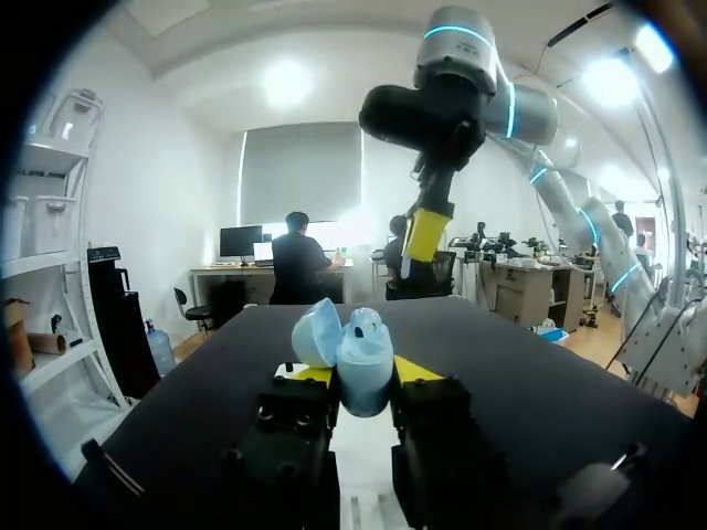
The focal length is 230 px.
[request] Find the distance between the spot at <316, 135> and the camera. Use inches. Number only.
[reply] 99.0
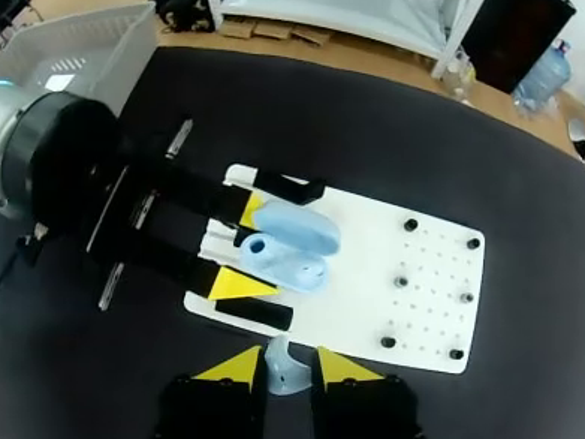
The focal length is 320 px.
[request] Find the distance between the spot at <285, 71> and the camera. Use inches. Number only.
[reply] 15.1
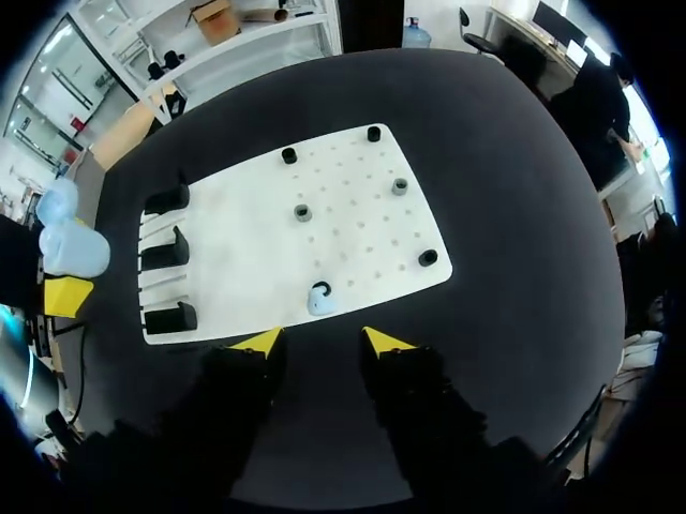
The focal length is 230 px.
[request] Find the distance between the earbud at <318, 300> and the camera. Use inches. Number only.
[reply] 5.2
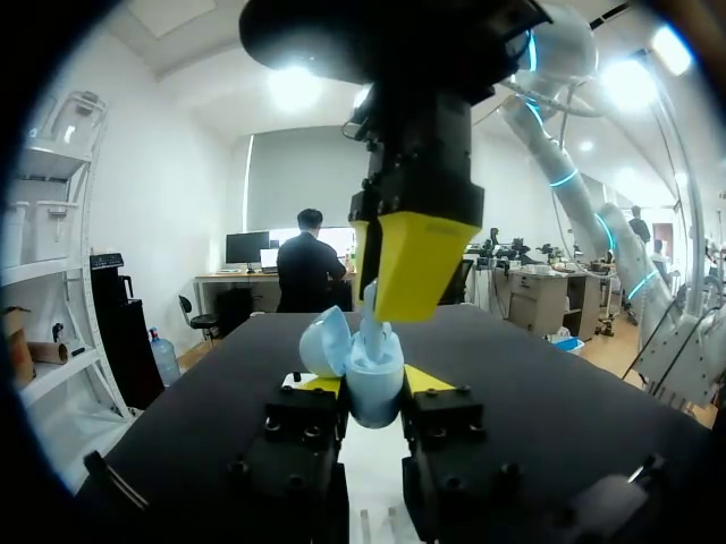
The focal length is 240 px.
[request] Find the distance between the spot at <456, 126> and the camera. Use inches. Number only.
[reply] 2.3
